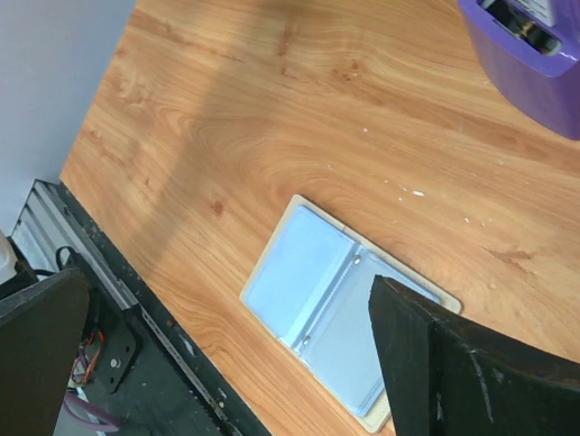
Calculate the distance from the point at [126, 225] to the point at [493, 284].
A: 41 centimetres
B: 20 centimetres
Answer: A
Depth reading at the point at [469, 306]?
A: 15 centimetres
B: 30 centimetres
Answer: B
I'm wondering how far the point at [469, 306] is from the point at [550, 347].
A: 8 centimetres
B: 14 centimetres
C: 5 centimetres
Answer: C
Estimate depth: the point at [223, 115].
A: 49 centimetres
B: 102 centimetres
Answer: A
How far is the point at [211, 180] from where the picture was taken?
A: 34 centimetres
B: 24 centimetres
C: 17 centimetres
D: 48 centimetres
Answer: D
